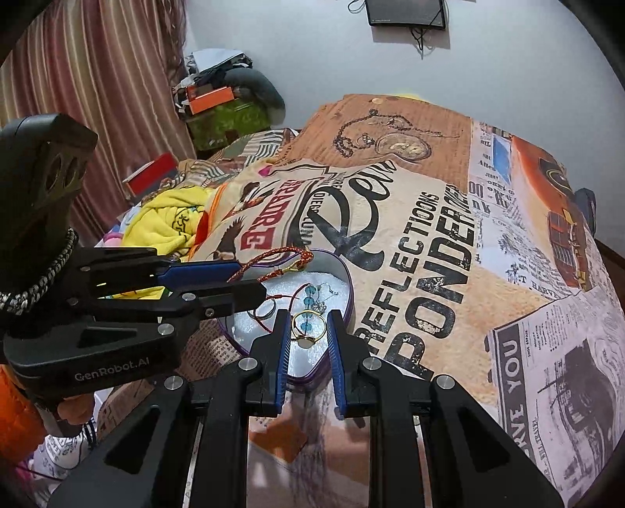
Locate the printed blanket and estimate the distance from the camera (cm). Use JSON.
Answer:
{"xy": [429, 242], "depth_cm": 19.9}

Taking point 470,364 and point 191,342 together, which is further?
point 191,342

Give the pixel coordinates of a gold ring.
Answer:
[307, 328]

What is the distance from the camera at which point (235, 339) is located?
6.15 inches

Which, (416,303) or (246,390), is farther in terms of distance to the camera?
(416,303)

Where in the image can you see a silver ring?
(270,308)

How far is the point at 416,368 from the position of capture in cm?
14.6

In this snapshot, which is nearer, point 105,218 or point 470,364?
point 470,364

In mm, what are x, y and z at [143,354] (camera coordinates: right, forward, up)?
(-55, 64, -32)

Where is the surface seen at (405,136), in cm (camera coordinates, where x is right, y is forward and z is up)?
(24.4, 49.5, 29.8)

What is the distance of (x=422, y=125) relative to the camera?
0.502 metres

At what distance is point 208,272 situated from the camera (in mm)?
150

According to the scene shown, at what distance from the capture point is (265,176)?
0.514m

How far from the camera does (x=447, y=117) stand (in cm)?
49.3

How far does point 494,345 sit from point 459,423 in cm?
13.9

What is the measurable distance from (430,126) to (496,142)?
18.7cm

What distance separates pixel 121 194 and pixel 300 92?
1441 millimetres

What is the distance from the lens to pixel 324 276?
7.25 inches

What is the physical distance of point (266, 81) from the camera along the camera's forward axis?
49.74 inches

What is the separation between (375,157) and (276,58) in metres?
1.396
